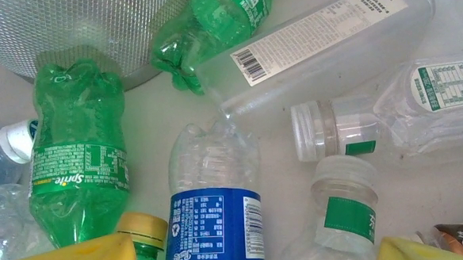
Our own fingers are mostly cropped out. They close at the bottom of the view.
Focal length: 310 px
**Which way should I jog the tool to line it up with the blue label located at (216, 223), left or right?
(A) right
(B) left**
B

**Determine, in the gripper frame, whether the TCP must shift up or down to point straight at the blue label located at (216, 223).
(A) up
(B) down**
B

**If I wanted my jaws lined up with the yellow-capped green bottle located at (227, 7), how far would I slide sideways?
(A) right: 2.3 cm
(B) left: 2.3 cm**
B

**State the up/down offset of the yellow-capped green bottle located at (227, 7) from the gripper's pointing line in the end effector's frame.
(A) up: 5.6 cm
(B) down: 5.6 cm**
A

